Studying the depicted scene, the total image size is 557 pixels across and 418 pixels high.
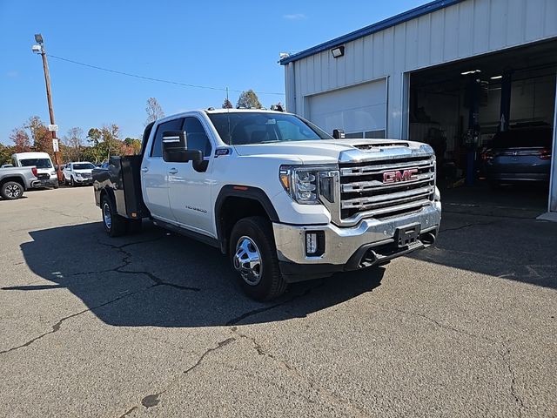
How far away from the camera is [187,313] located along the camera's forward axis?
3.92 m

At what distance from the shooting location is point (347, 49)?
11.5 metres

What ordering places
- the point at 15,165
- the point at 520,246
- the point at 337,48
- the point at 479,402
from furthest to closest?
the point at 15,165 > the point at 337,48 > the point at 520,246 > the point at 479,402

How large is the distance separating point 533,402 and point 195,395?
81.9 inches

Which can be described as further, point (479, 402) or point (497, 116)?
point (497, 116)

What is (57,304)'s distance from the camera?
14.1 ft

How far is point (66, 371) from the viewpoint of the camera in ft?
9.75

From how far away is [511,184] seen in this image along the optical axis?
37.1 feet

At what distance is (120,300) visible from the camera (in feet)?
14.2

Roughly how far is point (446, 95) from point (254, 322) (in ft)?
64.4

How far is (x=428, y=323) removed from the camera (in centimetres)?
349

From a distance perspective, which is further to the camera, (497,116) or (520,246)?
(497,116)

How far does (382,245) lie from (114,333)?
2536mm

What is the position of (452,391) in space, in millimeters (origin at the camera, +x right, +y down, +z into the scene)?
(1106, 1156, 2529)

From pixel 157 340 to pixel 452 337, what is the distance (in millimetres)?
2445

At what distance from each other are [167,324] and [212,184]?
157 cm

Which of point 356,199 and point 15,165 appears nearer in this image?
point 356,199

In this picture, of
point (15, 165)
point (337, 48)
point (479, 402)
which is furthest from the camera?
point (15, 165)

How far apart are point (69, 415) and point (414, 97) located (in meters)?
18.5

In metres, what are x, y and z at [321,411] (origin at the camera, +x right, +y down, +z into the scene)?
(0.26, 1.22, 2.40)

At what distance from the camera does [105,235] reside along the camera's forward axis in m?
8.02

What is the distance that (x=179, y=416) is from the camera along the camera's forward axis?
2.41 metres

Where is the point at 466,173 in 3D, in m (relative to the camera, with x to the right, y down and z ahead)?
(7.31, -1.37, 15.48)
